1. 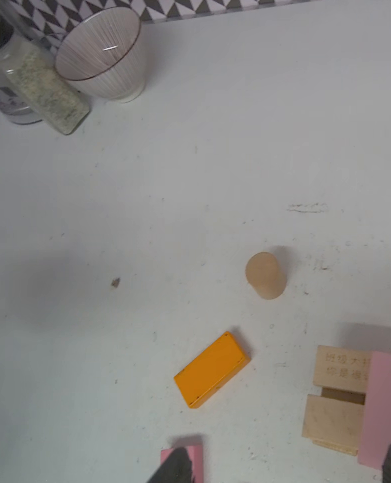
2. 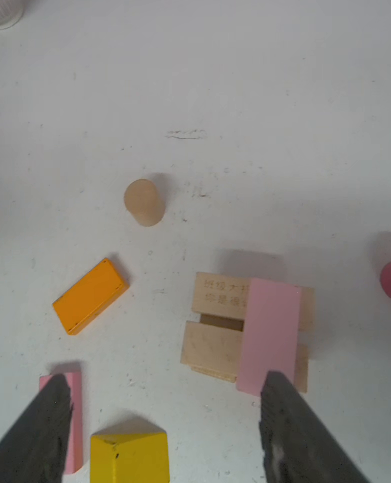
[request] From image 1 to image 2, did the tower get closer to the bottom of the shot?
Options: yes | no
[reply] no
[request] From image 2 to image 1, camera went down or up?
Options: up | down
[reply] up
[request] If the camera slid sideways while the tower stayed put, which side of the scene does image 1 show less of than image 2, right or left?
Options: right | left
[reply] right
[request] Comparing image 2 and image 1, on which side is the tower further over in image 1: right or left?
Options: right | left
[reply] right
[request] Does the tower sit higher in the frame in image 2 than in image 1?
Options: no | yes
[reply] yes
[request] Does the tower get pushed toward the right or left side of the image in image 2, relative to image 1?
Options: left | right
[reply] left
